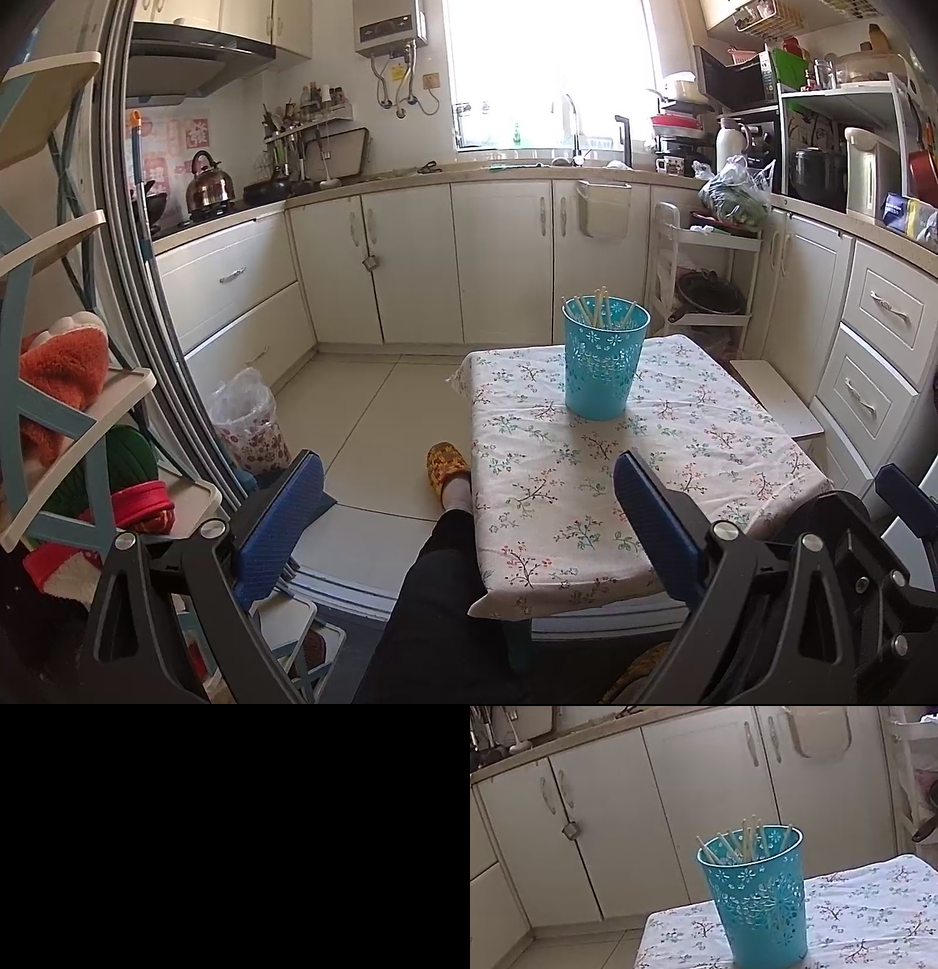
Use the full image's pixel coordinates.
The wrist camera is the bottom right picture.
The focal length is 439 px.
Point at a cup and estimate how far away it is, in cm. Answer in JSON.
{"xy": [756, 900], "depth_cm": 49.6}
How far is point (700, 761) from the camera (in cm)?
134.5
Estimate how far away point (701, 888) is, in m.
1.545
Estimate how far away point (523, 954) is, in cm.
173.3
